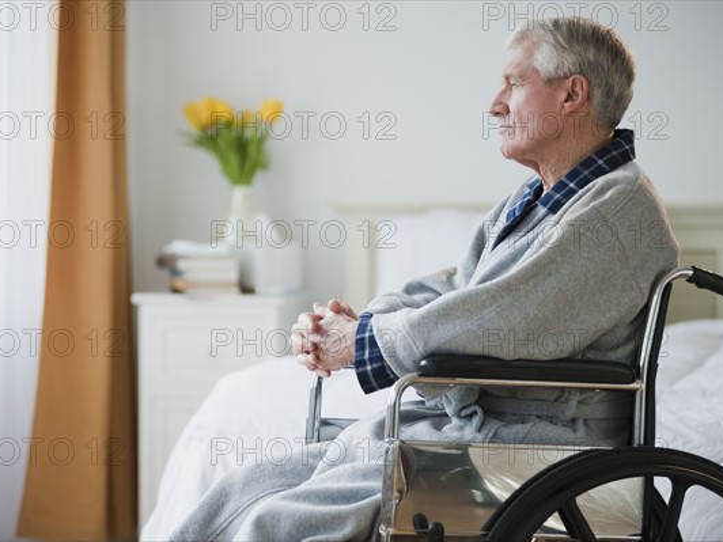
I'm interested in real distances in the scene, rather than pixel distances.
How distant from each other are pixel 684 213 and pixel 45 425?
2.05 metres

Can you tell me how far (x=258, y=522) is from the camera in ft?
4.40

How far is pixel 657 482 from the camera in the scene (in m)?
1.86

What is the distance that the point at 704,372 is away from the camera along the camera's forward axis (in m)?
2.50

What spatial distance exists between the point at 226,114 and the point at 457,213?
0.86 m

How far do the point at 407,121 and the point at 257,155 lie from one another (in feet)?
1.69

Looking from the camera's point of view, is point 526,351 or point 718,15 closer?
point 526,351

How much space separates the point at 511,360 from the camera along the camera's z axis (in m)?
1.39

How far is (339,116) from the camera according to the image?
3640 mm

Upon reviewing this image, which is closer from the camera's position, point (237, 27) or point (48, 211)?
point (48, 211)

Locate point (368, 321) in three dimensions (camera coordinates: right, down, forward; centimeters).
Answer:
(1, 7, 155)

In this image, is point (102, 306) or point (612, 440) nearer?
point (612, 440)

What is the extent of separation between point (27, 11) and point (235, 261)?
95cm

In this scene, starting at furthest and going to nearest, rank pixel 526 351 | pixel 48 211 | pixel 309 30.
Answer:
pixel 309 30 → pixel 48 211 → pixel 526 351

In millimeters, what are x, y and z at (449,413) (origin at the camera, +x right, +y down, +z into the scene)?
(126, 205, 1539)

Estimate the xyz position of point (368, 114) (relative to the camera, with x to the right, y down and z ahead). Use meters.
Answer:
(0.03, -0.53, 3.63)

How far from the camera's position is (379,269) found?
3.49 meters

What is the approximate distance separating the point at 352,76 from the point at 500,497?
2434 millimetres

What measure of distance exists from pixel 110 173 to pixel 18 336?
605 mm

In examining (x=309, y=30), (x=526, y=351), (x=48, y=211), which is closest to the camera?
(x=526, y=351)

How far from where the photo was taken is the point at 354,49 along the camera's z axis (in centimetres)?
363

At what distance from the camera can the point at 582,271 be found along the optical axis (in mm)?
1455

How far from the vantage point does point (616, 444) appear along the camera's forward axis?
1511 mm
